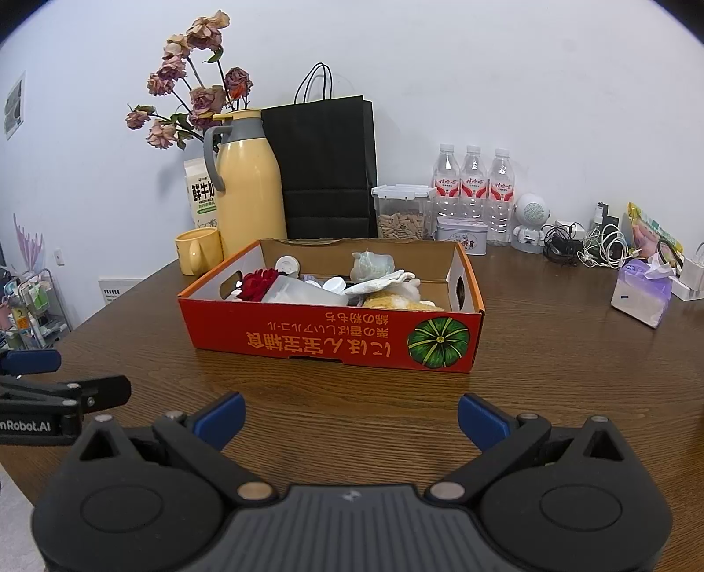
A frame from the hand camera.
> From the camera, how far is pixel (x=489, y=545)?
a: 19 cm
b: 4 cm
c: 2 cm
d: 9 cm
b
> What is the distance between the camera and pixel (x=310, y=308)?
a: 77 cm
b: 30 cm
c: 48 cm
b
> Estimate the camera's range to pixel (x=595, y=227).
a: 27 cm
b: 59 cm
b
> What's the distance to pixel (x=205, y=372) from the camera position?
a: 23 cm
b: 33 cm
b
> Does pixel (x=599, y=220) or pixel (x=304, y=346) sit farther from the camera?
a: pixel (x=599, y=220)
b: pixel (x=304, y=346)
a
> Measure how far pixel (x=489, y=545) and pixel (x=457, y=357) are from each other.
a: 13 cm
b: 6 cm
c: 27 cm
c
